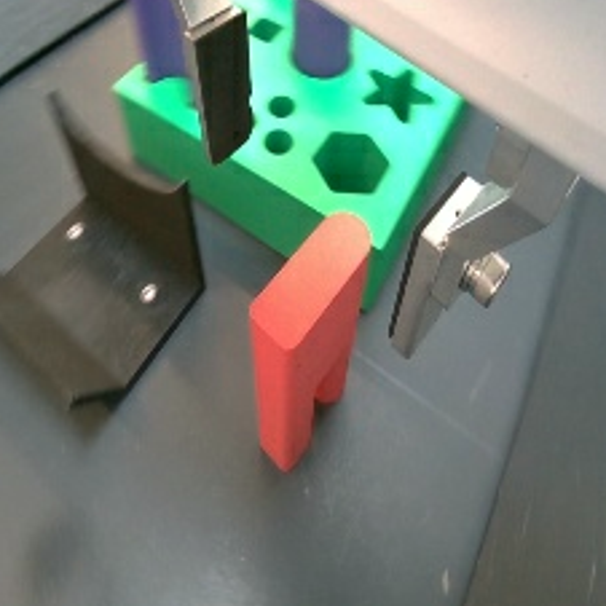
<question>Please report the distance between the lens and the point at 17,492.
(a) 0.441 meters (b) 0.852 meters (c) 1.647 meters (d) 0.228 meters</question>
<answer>(d)</answer>
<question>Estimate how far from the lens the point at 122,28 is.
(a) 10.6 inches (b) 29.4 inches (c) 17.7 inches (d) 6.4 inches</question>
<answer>(c)</answer>
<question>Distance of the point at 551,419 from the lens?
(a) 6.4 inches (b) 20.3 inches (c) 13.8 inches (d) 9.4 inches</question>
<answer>(d)</answer>
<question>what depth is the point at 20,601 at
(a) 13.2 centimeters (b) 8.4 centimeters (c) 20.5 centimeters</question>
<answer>(c)</answer>
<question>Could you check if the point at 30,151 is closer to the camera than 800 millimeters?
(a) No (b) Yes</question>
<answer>(b)</answer>
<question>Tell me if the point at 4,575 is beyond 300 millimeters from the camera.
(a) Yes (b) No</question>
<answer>(b)</answer>
